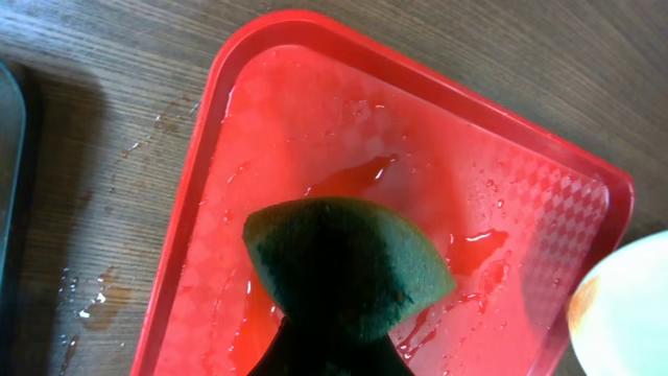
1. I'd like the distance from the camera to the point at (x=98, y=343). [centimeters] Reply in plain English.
The point at (x=98, y=343) appears at a camera distance of 18.8cm.
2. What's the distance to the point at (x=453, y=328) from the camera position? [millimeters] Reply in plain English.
In camera coordinates, the point at (x=453, y=328) has a depth of 299mm.
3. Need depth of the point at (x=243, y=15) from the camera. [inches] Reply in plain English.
Measured from the camera, the point at (x=243, y=15) is 6.7in away.
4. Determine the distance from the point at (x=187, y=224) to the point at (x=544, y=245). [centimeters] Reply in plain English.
A string stretched from the point at (x=187, y=224) to the point at (x=544, y=245) would measure 30.9cm.
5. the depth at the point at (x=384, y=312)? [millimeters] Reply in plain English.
The range from the camera to the point at (x=384, y=312) is 67mm.
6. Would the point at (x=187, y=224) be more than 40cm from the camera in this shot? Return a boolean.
false
